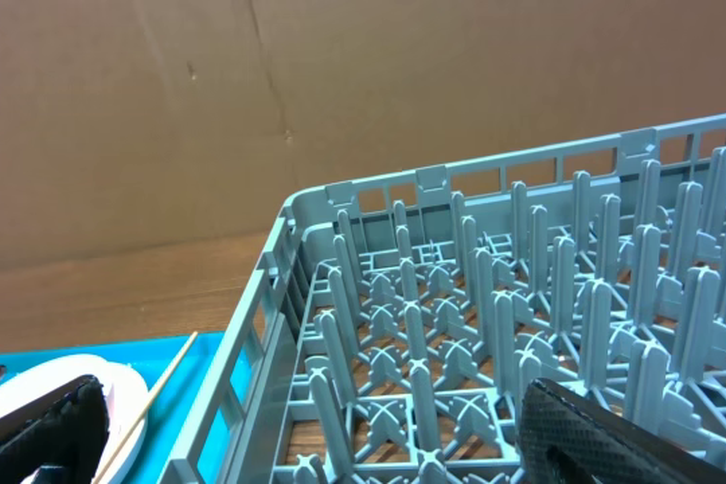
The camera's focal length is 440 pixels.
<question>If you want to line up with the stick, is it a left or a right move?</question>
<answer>left</answer>
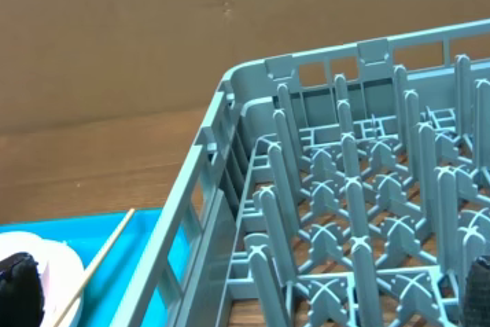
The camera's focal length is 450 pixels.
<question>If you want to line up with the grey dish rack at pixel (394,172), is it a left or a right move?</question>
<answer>right</answer>
